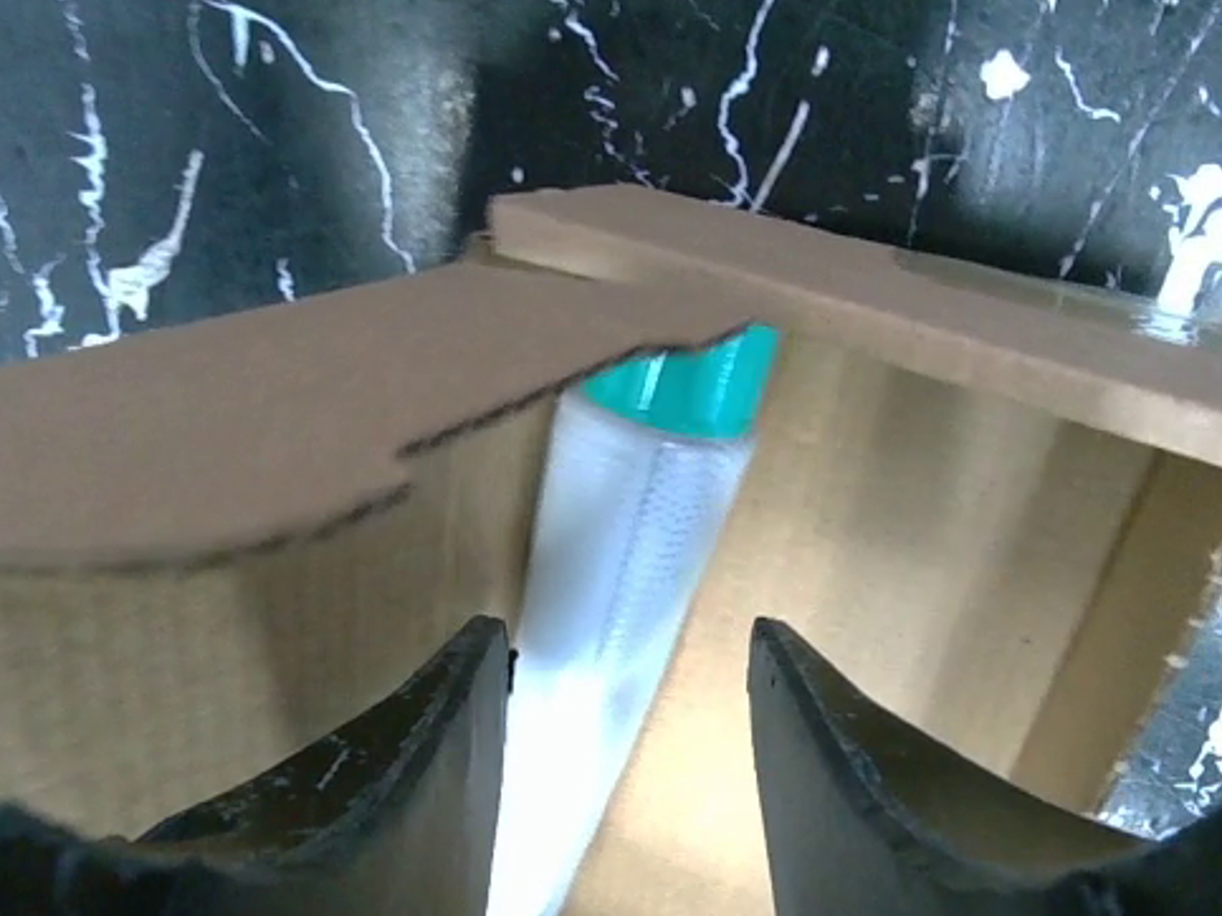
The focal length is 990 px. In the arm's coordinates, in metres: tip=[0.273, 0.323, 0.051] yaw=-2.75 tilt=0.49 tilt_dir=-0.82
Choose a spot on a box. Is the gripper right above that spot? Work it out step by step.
Box: at (1030, 545)
Where the gripper would land: (675, 538)
Gap right in the image ≈ 0.063 m
Gap up in the image ≈ 0.003 m
Image right, in the arm's axes = (cos(yaw), sin(yaw)) = (cos(-2.75), sin(-2.75)) = (-0.924, -0.382)
Image up, in the arm's axes = (-sin(yaw), cos(yaw)) = (0.382, -0.924)
Move = gap right × image right + gap up × image up = 0.063 × (-0.924, -0.382) + 0.003 × (0.382, -0.924) = (-0.057, -0.027) m
Goal = tip + move = (0.273, 0.323) + (-0.057, -0.027) = (0.216, 0.296) m
Distance to move = √((-0.057)² + (-0.027)²) = 0.063 m
Lined up (within 0.02 m)? 0.063 ≥ 0.02, so no
